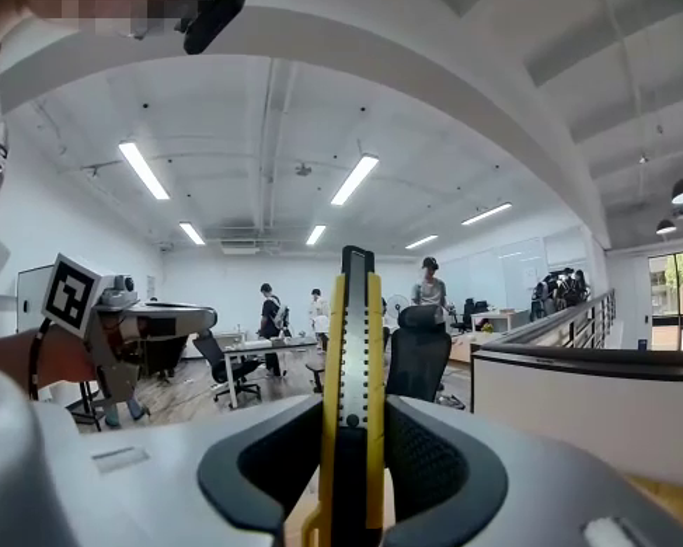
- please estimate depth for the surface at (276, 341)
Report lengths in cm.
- 277 cm
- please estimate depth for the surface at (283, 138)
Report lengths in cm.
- 288 cm
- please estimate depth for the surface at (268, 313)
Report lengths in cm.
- 394 cm
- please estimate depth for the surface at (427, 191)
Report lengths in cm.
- 456 cm
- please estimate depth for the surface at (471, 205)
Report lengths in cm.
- 510 cm
